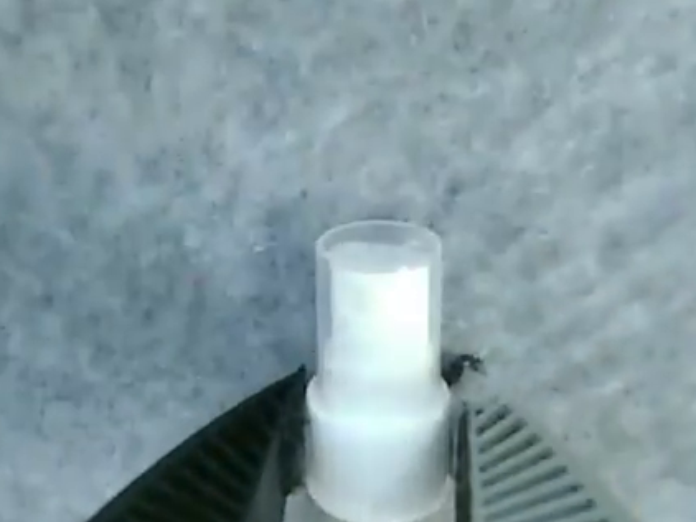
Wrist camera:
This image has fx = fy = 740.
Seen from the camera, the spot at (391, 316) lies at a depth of 4.0 inches.
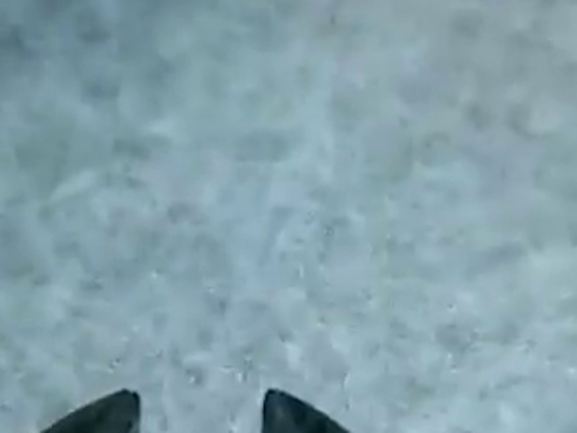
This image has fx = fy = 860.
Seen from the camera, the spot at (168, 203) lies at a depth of 7.0 inches.
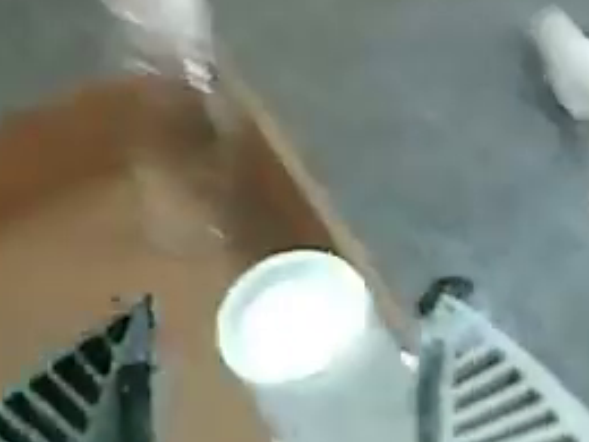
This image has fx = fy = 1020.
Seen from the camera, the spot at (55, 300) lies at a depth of 13.8 inches.
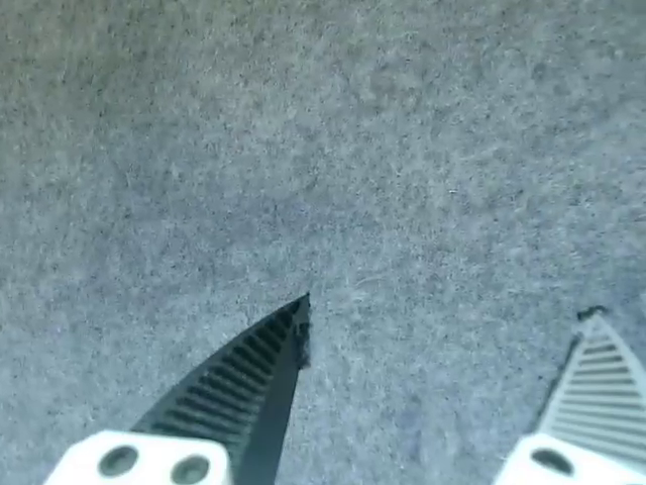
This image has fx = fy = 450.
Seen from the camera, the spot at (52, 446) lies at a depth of 10.8 inches.
